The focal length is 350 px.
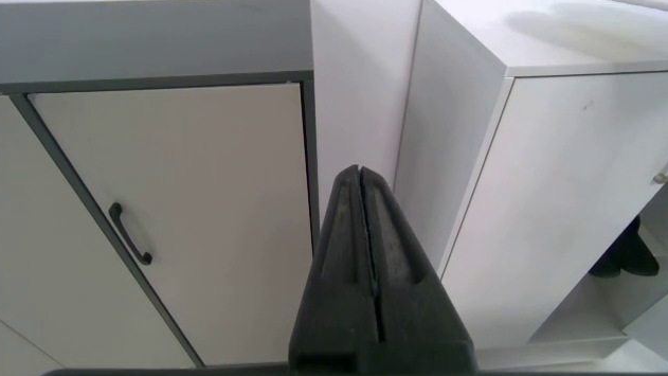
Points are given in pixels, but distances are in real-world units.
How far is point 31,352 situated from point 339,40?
90.5cm

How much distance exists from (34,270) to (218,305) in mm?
300

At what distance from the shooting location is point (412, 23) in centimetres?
61.5

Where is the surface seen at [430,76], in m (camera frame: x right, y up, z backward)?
(0.158, 0.182, -0.568)

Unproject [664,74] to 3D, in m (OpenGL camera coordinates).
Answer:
(0.370, 0.127, -0.388)

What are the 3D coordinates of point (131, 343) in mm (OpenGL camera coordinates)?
(-440, -339, -737)

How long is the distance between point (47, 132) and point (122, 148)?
0.252 ft

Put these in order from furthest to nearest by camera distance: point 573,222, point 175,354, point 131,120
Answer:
point 175,354 → point 573,222 → point 131,120

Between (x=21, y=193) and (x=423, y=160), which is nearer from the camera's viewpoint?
(x=21, y=193)

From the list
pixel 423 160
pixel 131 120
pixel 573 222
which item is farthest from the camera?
pixel 423 160

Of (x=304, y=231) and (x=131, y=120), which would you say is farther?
(x=304, y=231)

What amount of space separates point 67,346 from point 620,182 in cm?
104.7

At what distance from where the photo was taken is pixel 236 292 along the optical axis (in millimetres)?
640

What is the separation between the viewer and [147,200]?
0.47 metres

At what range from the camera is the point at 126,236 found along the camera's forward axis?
19.70 inches

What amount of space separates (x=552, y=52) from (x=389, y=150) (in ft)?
1.43

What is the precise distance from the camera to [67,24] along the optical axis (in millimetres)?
464

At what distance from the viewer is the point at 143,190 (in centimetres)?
45.5

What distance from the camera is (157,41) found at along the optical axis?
423 millimetres

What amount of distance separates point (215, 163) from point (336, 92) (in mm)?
342

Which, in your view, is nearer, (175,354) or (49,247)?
(49,247)

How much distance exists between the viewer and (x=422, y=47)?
0.59 meters

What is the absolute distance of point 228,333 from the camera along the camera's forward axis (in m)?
0.75
